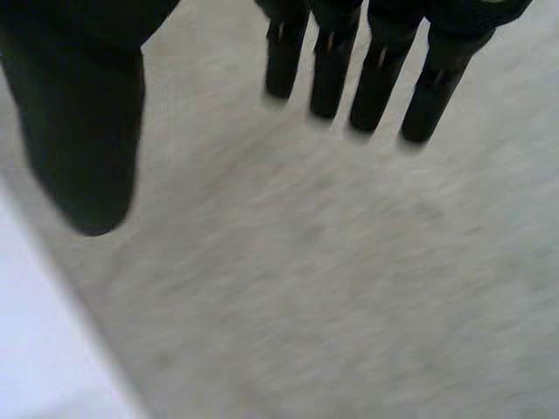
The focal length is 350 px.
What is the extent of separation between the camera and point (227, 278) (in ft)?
1.88

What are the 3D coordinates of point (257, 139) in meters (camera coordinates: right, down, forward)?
(-0.035, -0.121, 0.620)

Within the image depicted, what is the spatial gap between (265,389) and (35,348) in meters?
0.33

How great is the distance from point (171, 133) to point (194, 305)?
31.3 centimetres

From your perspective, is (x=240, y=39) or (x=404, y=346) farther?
(x=240, y=39)

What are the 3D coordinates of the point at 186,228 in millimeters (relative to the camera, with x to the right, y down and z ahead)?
(-156, 37, 597)

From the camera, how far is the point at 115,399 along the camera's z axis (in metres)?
0.51

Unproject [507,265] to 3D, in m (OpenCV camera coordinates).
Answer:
(0.366, 0.094, 0.539)

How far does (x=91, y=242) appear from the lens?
0.61m

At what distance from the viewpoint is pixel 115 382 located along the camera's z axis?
53.8 centimetres

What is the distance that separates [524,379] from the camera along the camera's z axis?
50.3 cm

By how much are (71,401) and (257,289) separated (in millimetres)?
289

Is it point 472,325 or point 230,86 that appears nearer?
point 472,325

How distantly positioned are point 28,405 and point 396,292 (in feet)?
1.65

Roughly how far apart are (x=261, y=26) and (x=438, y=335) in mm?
633

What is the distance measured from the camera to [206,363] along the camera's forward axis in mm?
548

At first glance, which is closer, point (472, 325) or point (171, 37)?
point (472, 325)

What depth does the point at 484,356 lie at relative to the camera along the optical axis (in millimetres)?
515

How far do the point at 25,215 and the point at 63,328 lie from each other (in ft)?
0.80

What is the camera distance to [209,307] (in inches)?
22.27

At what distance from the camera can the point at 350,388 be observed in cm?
52.2
